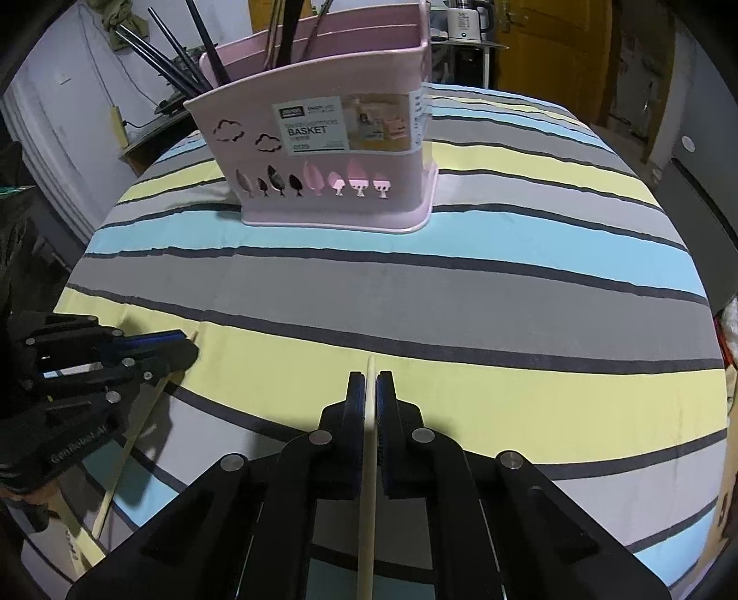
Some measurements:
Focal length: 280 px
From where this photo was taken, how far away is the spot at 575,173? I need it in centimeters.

18.1 cm

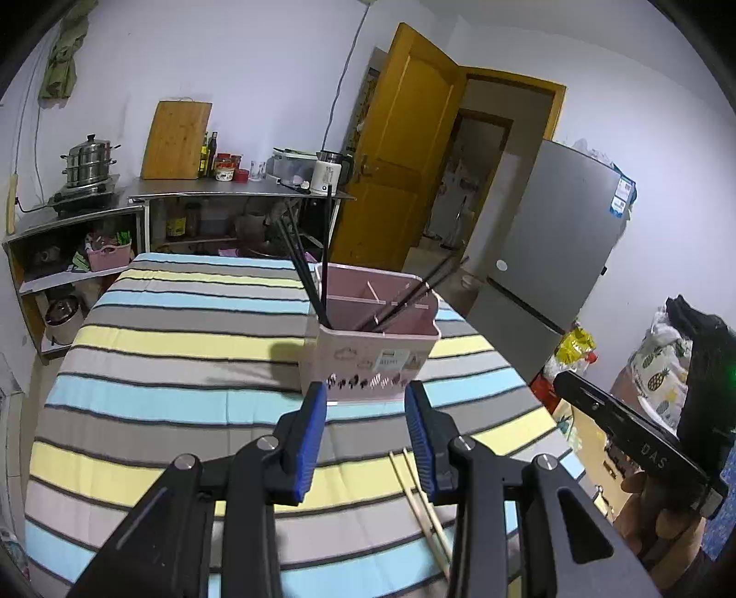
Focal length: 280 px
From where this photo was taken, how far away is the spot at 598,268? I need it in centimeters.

88.2 cm

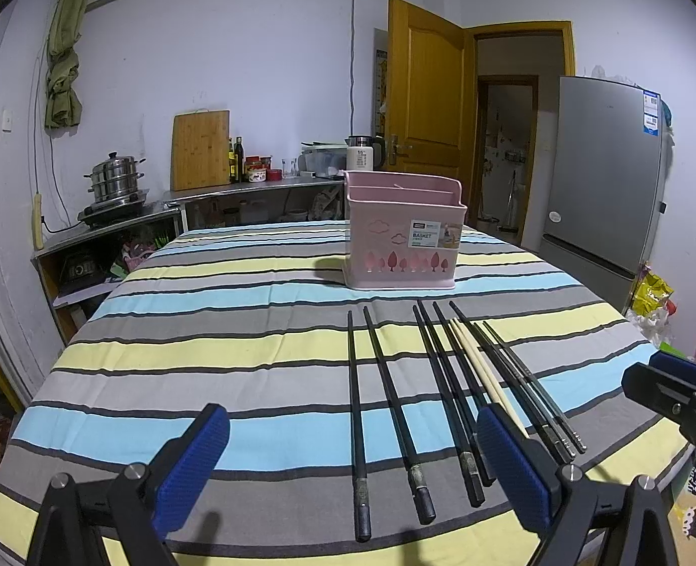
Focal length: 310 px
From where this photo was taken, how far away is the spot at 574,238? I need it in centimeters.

104.8 cm

